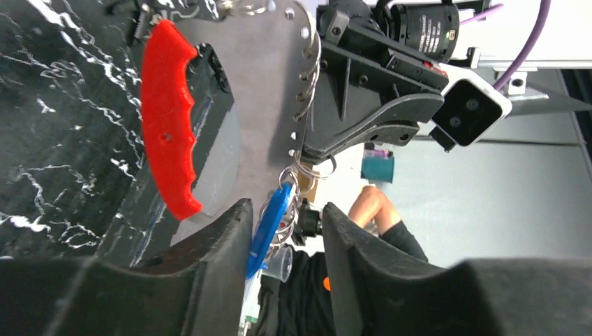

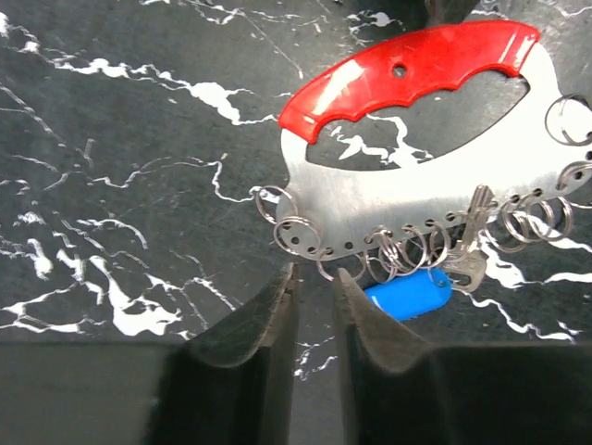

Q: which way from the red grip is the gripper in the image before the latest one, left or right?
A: right
